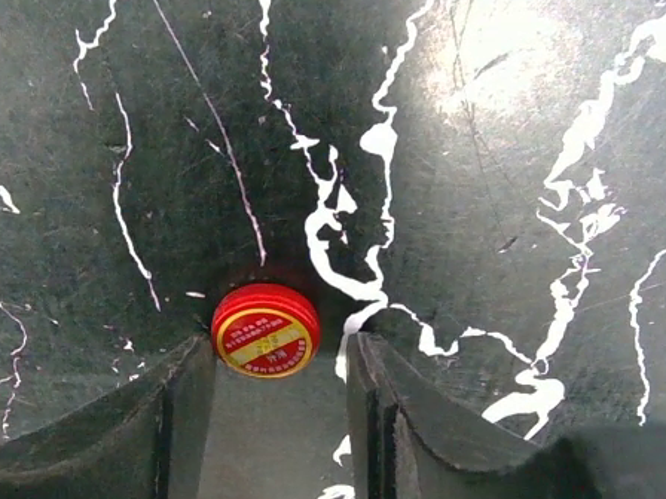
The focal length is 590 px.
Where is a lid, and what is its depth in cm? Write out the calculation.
Position in the image: (266, 327)
Edge pixels: (211, 331), (320, 331)
Span in pixels = 320 - 211 = 109 px
True span: about 2.6 cm
Distance from the camera = focal length * true span / span in pixels = 590 * 2.6 / 109 = 14.1 cm
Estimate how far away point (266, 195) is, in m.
0.124
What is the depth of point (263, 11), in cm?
10.2
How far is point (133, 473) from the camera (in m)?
0.074
